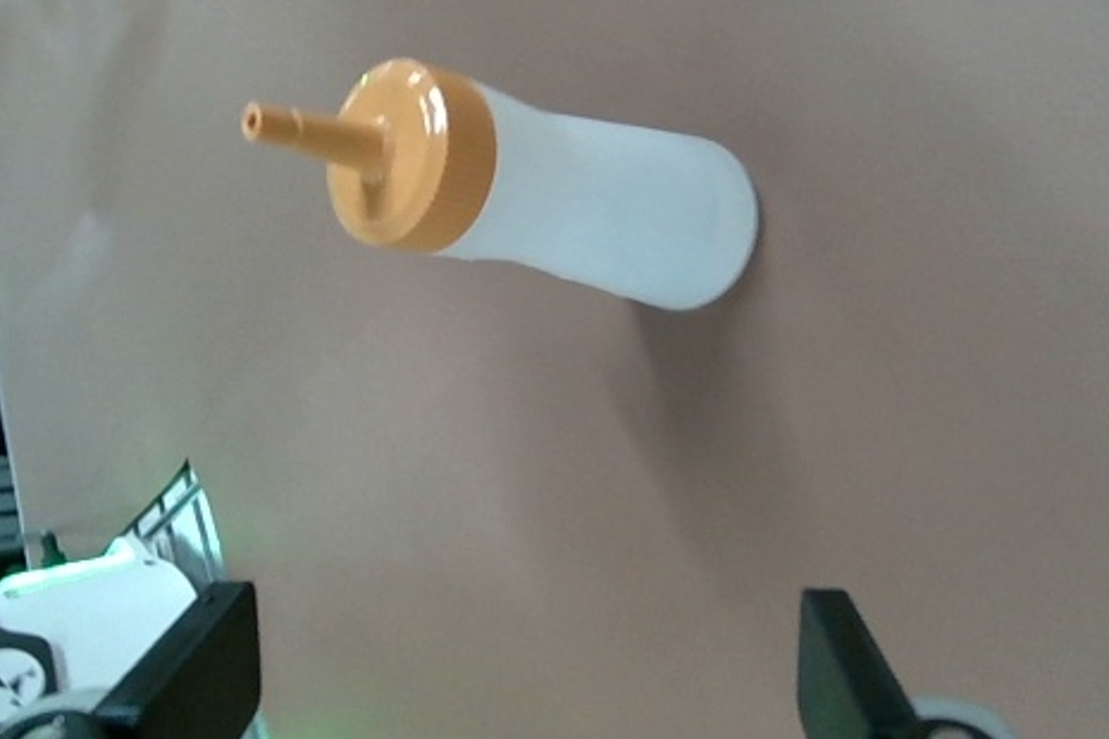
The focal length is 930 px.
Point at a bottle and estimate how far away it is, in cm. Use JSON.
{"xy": [444, 165], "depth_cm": 24.2}
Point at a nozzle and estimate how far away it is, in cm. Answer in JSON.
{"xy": [330, 137], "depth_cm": 24.3}
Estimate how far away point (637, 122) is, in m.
0.40
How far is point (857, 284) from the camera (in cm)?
33.1
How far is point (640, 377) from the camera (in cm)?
38.6
